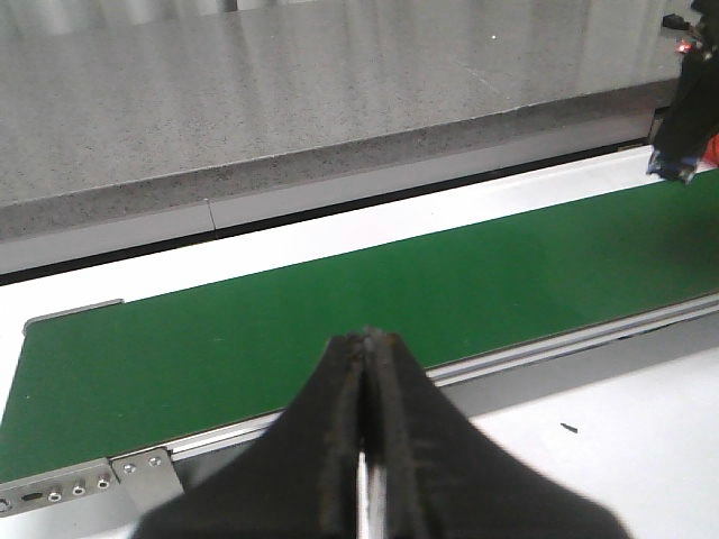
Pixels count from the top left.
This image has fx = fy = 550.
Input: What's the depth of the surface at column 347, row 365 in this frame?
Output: 10 centimeters
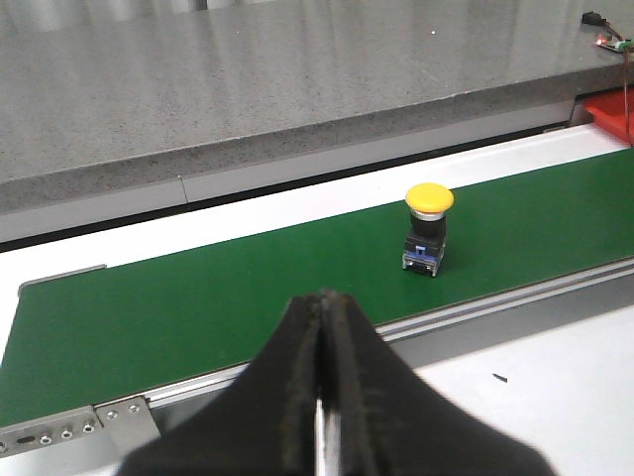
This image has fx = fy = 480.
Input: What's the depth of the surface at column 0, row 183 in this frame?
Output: 55 centimeters
